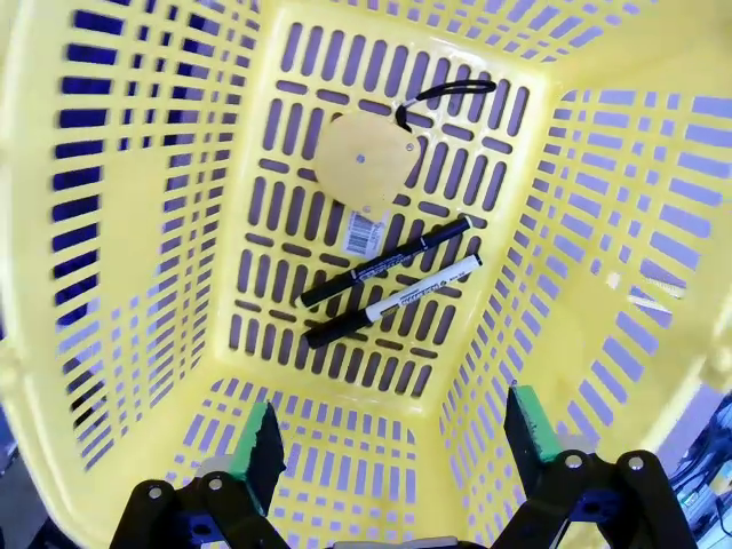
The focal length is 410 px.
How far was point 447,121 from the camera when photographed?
24.9 cm

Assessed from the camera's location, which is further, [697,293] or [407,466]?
[407,466]

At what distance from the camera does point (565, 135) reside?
0.216 metres

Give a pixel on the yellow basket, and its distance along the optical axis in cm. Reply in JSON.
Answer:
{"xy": [161, 229], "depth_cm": 20.1}

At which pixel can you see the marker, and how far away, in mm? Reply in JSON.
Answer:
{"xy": [395, 302], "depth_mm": 288}

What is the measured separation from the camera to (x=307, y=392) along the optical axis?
323 millimetres

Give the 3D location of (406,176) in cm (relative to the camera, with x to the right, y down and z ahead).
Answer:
(2.6, -6.1, 24.4)

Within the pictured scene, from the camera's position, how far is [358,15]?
0.728 feet

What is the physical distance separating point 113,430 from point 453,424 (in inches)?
9.03

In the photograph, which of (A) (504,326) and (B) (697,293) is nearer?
(B) (697,293)

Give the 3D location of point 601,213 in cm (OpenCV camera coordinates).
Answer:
(11.5, -3.2, 17.7)

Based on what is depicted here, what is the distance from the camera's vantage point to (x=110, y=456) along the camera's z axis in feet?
0.637

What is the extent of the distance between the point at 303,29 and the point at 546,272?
21.1 centimetres

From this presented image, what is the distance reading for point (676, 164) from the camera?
129mm

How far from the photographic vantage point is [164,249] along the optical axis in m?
0.209

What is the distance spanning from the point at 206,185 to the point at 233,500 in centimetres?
19.3

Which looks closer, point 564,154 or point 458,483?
point 564,154

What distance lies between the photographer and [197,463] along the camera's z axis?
9.38 inches

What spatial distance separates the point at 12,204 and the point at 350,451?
0.858 feet
